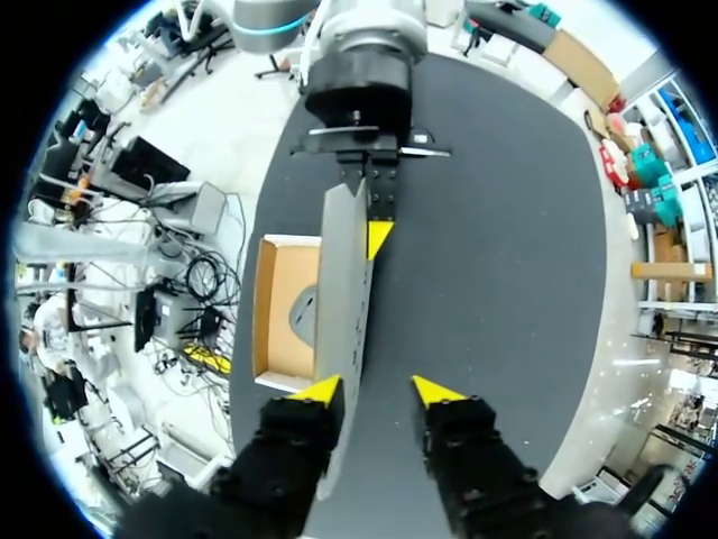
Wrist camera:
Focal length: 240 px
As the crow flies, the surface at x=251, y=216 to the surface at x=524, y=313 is 1118 mm.
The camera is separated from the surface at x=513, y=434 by 319 mm.
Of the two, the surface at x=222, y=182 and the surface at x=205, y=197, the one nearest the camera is the surface at x=205, y=197.
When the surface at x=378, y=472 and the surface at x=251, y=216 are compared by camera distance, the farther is the surface at x=251, y=216.
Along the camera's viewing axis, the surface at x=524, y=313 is 322 mm out.
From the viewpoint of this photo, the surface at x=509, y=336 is 321 mm away.
